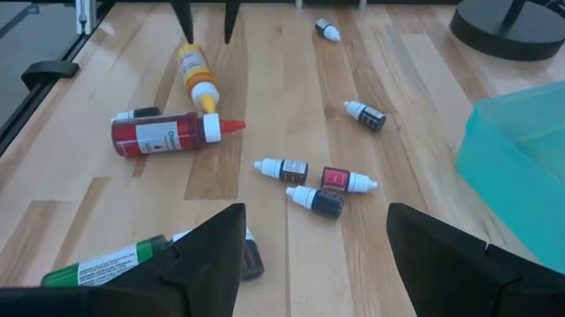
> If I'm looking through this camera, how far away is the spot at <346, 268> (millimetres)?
249 mm from the camera.
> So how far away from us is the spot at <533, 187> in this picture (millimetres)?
The camera is 236 mm from the spot at <533, 187>.
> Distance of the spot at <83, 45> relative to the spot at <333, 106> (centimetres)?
It comes to 36.2 cm.
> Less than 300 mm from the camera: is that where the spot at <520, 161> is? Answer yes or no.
yes
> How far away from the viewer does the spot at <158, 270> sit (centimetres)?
Maybe 6.4 cm.
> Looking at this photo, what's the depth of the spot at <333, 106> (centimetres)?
Close to 37.8 cm.
